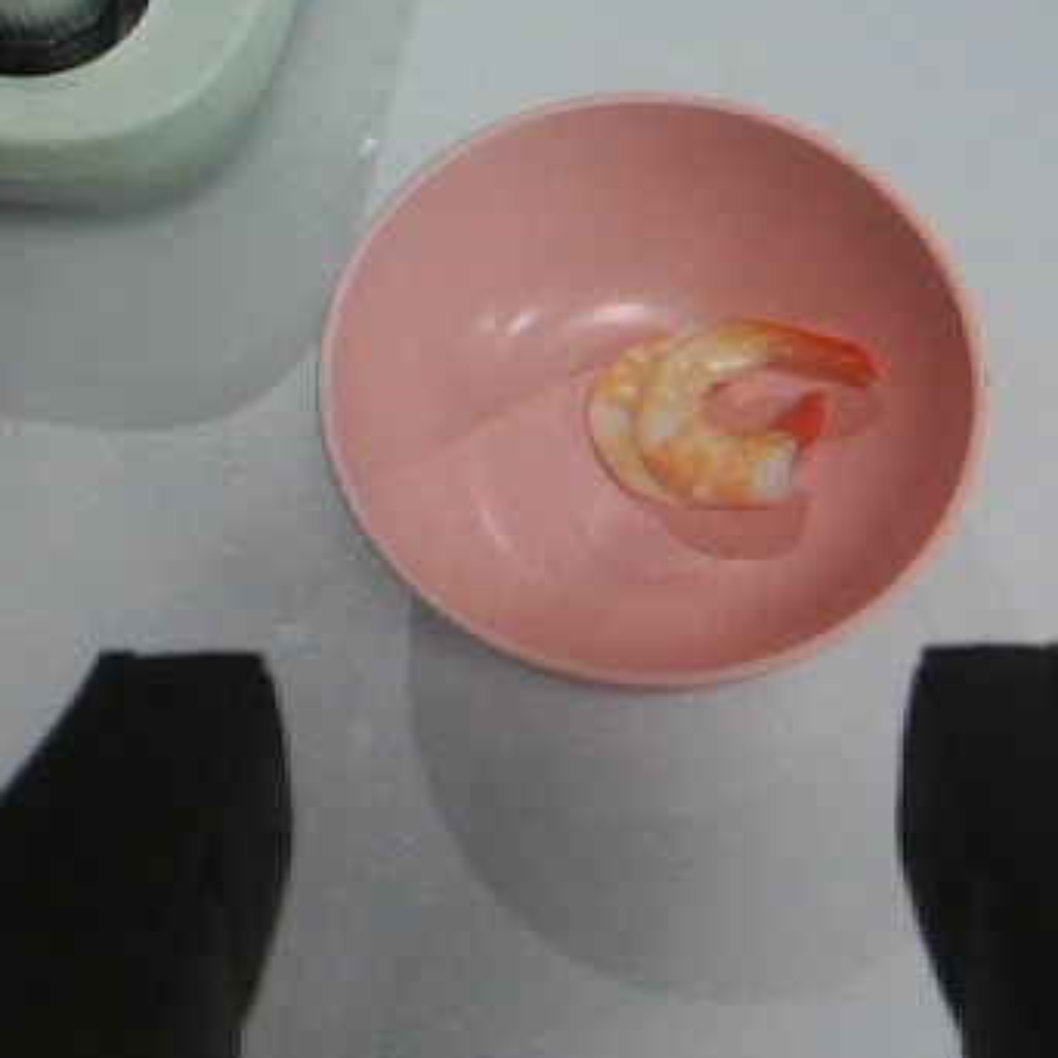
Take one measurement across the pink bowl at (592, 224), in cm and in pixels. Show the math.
Physical size: about 13.3 cm
Edges: (320, 391), (979, 391)
Size in pixels = 979 - 320 = 659 px
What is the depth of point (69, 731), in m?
0.099
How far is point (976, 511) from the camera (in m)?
0.356
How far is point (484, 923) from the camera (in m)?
0.315
